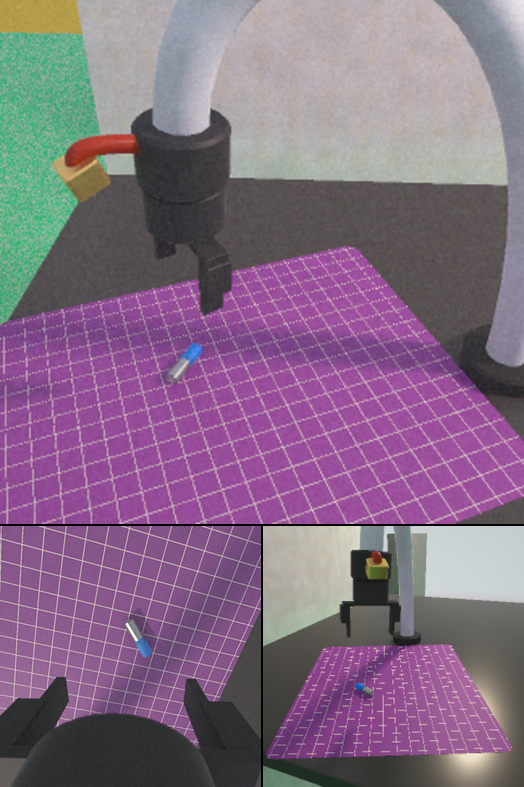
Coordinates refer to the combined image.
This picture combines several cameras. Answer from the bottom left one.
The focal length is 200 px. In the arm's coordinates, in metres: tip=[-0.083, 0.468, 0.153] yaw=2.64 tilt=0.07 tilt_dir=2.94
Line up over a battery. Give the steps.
Battery: at (138, 637)
Going straight down, the gripper lands at: (124, 639)
Offset right in the image ≈ 0.017 m
Offset up in the image ≈ 0.006 m
Image right, in the arm's axes = (cos(yaw), sin(yaw)) = (cos(2.64), sin(2.64)) = (-0.877, 0.481)
Image up, in the arm's axes = (-sin(yaw), cos(yaw)) = (-0.481, -0.877)
Move = offset right × image right + offset up × image up = 0.017 × (-0.877, 0.481) + 0.006 × (-0.481, -0.877) = (-0.018, 0.003) m
Goal = tip + move = (-0.083, 0.468) + (-0.018, 0.003) = (-0.101, 0.471) m
Distance to move = √((-0.018)² + 0.003²) = 0.018 m
Lined up before moving (within 0.02 m)? 0.018 < 0.02, so yes
